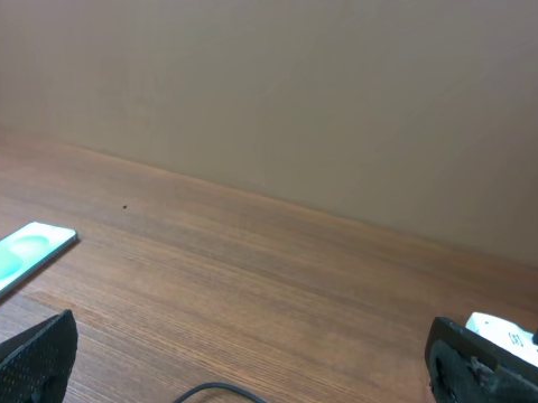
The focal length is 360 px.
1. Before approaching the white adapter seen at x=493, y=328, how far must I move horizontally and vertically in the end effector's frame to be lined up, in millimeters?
The alignment correction needed for the white adapter seen at x=493, y=328 in the gripper's frame is 248 millimeters to the right and 203 millimeters down.
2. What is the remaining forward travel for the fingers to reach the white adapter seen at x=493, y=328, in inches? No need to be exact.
Along the tool axis, the white adapter seen at x=493, y=328 sits beyond the tool tip by 8 inches.
